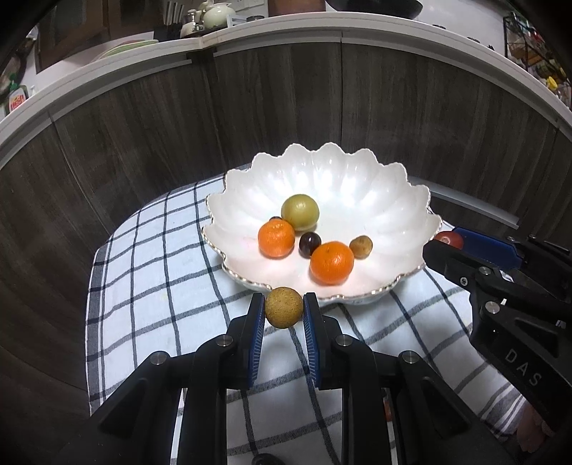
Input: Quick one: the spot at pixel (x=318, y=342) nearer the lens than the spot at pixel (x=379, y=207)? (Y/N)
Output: Y.
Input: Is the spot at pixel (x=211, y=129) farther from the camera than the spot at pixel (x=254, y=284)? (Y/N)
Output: Y.
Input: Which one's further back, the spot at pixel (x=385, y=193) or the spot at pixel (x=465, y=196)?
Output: the spot at pixel (x=465, y=196)
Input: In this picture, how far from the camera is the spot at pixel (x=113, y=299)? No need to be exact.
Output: 24 centimetres.
